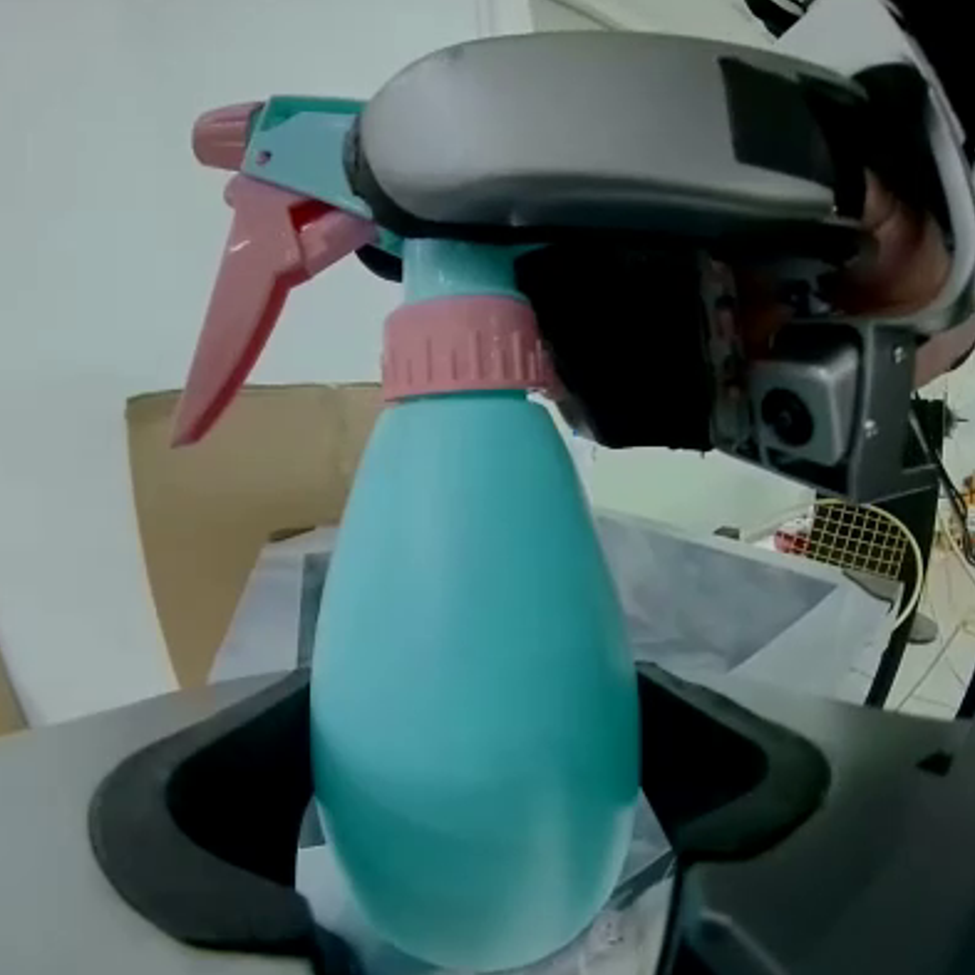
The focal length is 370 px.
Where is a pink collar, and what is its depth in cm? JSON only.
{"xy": [460, 348], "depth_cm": 6.6}
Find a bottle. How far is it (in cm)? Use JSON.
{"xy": [477, 698], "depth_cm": 4.9}
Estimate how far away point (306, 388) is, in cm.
51.2
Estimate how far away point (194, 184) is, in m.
0.400
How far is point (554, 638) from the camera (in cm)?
5.3
